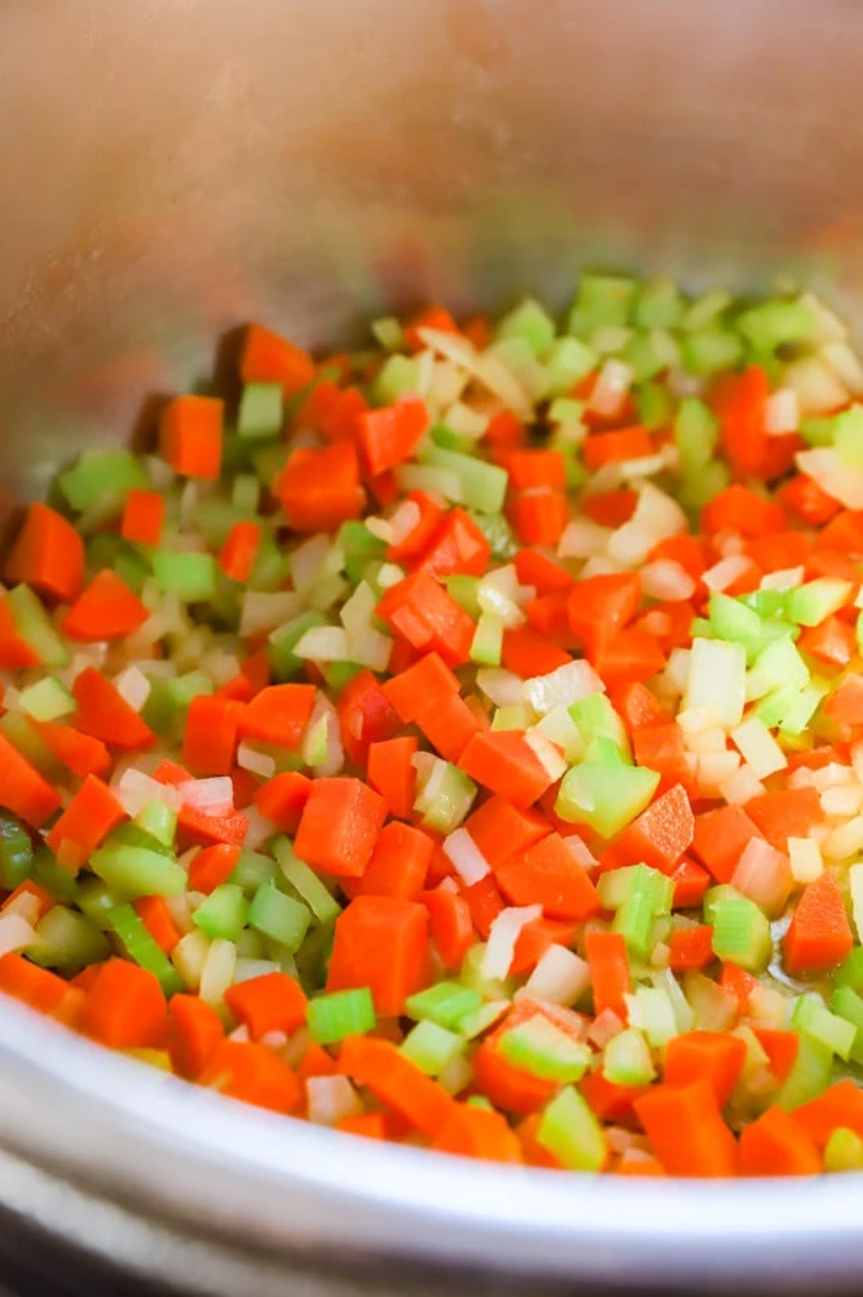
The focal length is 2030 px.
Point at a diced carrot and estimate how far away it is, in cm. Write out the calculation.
Location: (382, 951)
Opposite edges: (381, 1015), (382, 896)
Size in pixels = sqrt((382 - 381)^2 + (1015 - 896)^2) = 119 px
Physical size ≈ 1.3 cm
Depth = focal length * physical size / size in pixels = 2030 * 1.3 / 119 = 22.2 cm
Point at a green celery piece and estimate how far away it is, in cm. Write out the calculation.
Location: (604, 795)
Opposite edges: (555, 804), (655, 787)
Size in pixels = sqrt((655 - 555)^2 + (804 - 787)^2) = 101 px
Physical size ≈ 1.2 cm
Depth = focal length * physical size / size in pixels = 2030 * 1.2 / 101 = 24.1 cm
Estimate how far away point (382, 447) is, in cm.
26.8
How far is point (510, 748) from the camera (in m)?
0.237
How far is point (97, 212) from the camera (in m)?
0.255
